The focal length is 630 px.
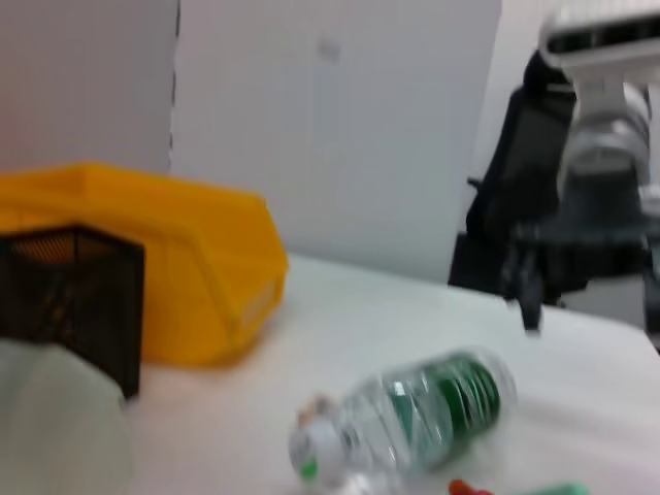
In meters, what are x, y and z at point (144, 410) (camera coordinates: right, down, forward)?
(-0.122, 0.110, 0.432)

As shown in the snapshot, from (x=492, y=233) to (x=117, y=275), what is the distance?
2.02 m

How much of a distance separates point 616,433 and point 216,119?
1.954 feet

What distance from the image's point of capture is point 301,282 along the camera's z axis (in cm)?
73.3

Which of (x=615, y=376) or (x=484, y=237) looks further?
(x=484, y=237)

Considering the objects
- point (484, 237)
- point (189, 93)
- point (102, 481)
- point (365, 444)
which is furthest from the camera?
point (484, 237)

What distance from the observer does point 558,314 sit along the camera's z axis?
0.75m

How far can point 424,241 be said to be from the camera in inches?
33.09

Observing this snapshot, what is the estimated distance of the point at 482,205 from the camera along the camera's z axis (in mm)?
2319

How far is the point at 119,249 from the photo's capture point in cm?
42.9

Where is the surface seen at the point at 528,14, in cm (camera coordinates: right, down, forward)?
(76.9, -88.2, 237.2)

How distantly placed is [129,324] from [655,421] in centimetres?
42.4

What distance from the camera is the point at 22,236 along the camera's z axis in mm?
420

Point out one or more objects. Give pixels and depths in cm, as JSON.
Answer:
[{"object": "yellow can", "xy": [187, 279], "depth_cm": 46.4}, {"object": "pen holder", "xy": [72, 290], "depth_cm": 37.6}]

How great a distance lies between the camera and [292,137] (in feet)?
2.71

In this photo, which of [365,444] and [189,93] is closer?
[365,444]

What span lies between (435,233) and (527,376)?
11.88 inches

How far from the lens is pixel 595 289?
2603 mm
